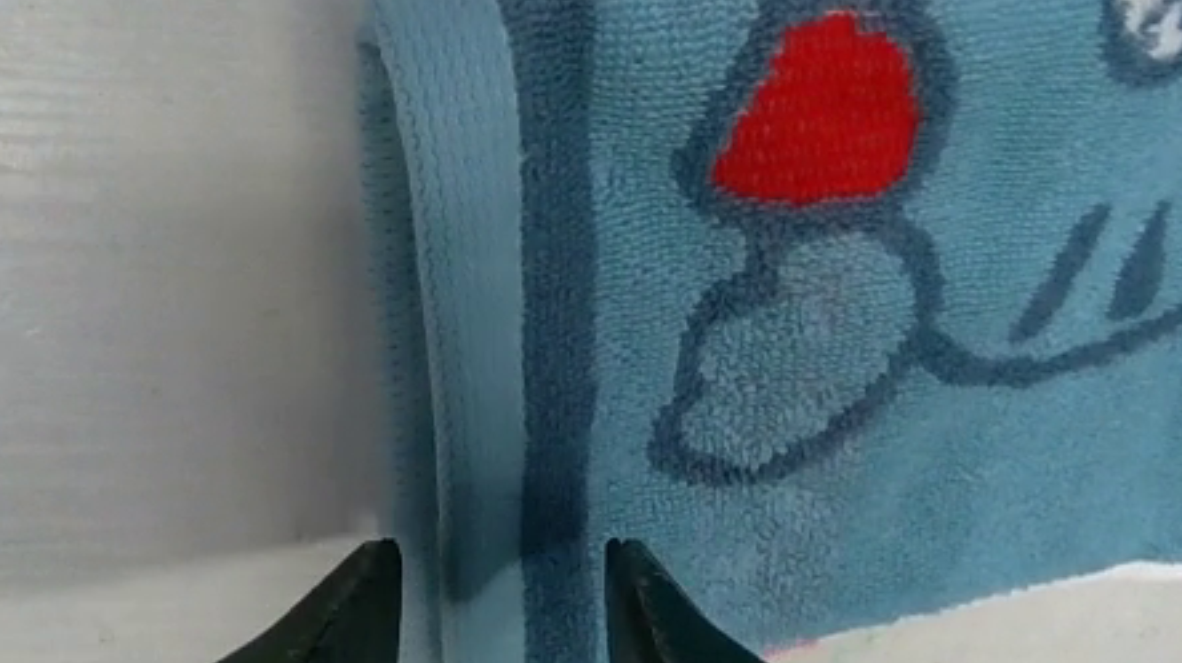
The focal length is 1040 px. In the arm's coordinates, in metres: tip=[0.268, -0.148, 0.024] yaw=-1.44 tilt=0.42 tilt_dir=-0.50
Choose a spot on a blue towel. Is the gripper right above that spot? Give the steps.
Blue towel: at (898, 280)
Going straight down, the gripper lands at: (502, 543)
Gap right in the picture ≈ 0.058 m
Gap up in the picture ≈ 0.035 m
Picture right, in the arm's axes = (cos(yaw), sin(yaw)) = (cos(-1.44), sin(-1.44)) = (0.130, -0.991)
Picture up, in the arm's axes = (-sin(yaw), cos(yaw)) = (0.991, 0.130)
Move = gap right · picture right + gap up · picture up = 0.058 · (0.130, -0.991) + 0.035 · (0.991, 0.130) = (0.042, -0.053) m
New position = tip + move = (0.268, -0.148) + (0.042, -0.053) = (0.310, -0.201) m
Distance to move = √(0.042² + (-0.053)²) = 0.068 m
Lined up (within 0.02 m)? 0.068 ≥ 0.02, so no
